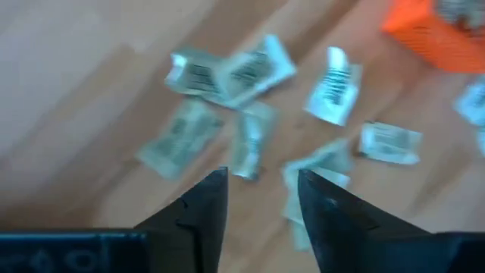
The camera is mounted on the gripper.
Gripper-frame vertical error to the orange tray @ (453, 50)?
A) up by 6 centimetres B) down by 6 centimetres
A) up by 6 centimetres
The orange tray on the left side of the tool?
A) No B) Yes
A) No
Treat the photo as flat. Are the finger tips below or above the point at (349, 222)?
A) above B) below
A) above
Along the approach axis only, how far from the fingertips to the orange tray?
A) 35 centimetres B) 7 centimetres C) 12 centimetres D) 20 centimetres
C) 12 centimetres
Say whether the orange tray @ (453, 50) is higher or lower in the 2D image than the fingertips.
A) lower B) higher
B) higher
